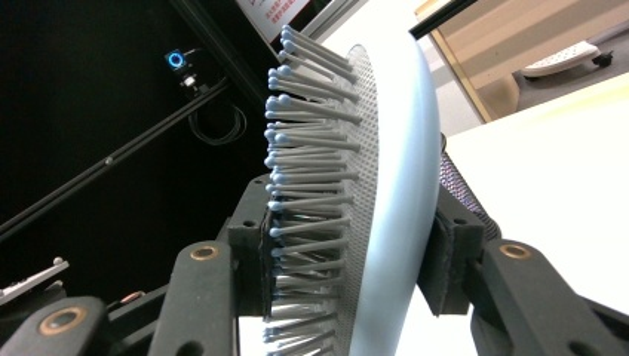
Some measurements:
Compute the norm of the vector from the spot at pixel <528, 49> to the spot at pixel <43, 92>. [inches] Tell me briefly.
I'd say 70.9 inches.
Given the spot at pixel <427, 137> and the spot at pixel <43, 92>, return the one closer to the camera. Tell me briefly.
That's the spot at pixel <427, 137>.
What's the depth to the spot at pixel <580, 233> (inches)? Tell me briefly.
About 8.5 inches from the camera.
how about the spot at pixel <528, 49>, is it farther than 120 inches from the camera
Answer yes or no.
No.
what's the gap in depth from the spot at pixel <315, 239> to the spot at pixel <606, 205>
[inches] Tell me briefly.
The gap is 5.2 inches.
Roughly how far is the spot at pixel <606, 205> from the spot at pixel <604, 25> in the actual scene (inches)? Tell me briefly.
About 49.2 inches apart.
